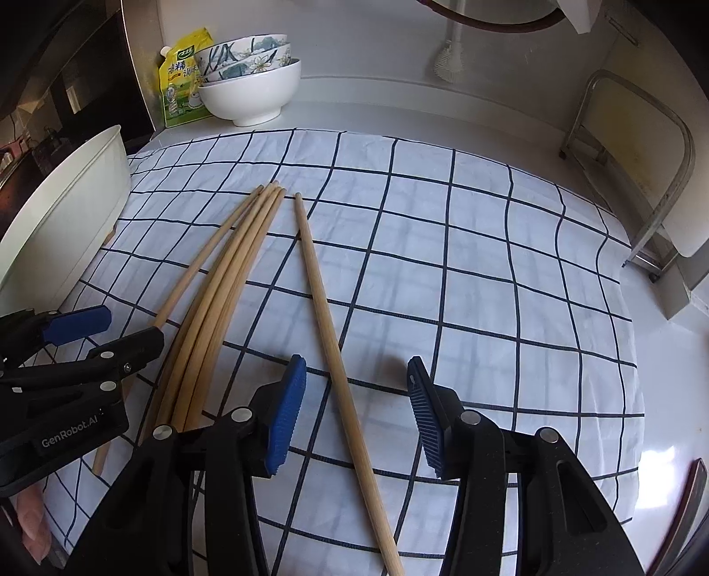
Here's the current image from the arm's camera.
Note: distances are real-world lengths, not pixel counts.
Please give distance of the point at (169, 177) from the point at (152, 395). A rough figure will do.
about 9 in
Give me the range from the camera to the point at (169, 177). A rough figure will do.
about 8 in
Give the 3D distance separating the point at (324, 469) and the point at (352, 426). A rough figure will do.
about 1 in
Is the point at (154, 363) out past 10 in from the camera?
no
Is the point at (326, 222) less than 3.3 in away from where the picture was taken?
no
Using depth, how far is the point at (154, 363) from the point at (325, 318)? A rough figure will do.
about 4 in
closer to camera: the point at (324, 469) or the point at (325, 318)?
the point at (324, 469)
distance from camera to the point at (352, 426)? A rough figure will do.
about 4 in
